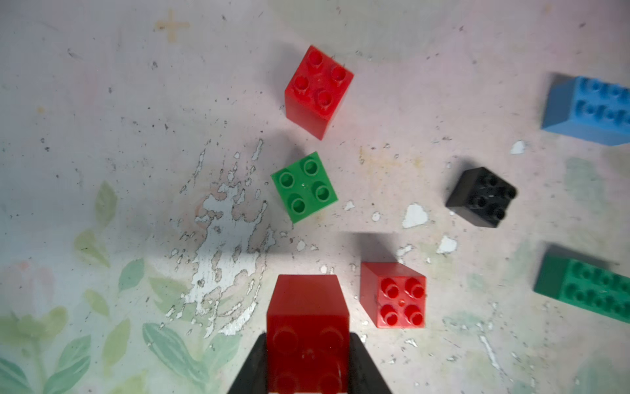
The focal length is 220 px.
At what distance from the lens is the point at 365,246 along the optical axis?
0.579 feet

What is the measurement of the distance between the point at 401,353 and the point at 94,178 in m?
0.272

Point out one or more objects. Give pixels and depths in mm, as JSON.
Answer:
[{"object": "red square lego brick", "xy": [307, 320], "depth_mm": 83}, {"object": "green square brick", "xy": [304, 186], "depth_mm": 135}]

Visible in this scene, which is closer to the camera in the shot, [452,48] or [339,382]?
[339,382]

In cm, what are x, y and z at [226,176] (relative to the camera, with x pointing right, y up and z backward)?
(-6.3, 2.4, -17.0)

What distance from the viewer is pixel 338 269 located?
17.6 cm

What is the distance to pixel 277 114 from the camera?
17.1cm

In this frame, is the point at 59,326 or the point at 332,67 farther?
the point at 59,326

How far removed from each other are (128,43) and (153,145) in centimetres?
7.2

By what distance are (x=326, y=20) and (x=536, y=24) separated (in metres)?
0.168

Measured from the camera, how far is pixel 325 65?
0.438 feet

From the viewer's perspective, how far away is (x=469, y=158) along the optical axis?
0.178 meters

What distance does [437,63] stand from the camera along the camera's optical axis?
17.4 centimetres

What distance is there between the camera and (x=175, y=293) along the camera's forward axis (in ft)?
0.560

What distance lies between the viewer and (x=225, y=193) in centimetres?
17.1

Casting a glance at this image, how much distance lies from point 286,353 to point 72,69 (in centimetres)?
23.7

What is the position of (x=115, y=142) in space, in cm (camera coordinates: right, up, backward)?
(-14.4, 4.8, -16.7)

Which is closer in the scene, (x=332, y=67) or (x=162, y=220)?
(x=332, y=67)
